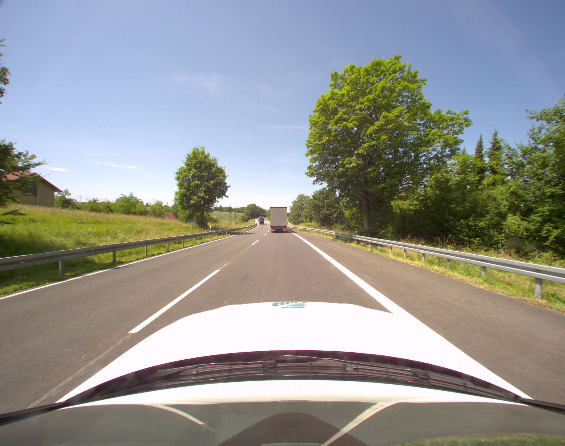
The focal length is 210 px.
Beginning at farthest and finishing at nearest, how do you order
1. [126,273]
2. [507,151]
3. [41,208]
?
[41,208] > [507,151] > [126,273]

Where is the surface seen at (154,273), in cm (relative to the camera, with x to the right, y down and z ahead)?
(-392, 153, 627)

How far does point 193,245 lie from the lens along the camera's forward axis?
13845 millimetres

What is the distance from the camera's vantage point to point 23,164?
8.82 metres

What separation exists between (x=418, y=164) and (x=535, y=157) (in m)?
5.58

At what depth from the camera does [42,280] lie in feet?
18.6

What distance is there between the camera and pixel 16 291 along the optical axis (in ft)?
15.7

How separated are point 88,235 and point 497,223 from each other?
25013 mm

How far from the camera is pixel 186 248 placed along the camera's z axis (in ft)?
40.9

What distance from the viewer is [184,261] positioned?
8153 millimetres

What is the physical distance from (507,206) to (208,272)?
626 inches

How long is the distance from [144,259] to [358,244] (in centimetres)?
1311

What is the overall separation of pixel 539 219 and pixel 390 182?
285 inches

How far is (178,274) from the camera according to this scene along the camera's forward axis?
613 centimetres

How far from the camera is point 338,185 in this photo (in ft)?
55.4

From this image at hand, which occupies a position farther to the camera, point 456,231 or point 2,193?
point 456,231

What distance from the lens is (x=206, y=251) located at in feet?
36.1

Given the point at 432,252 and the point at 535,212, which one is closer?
the point at 432,252

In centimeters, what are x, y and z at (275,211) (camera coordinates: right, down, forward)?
(-165, -155, 3164)

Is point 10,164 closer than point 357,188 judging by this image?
Yes

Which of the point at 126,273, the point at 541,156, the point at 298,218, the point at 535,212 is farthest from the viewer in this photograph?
the point at 298,218

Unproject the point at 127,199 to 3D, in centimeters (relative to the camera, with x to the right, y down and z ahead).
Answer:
(-3902, -537, 5178)

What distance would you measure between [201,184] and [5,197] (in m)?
18.6
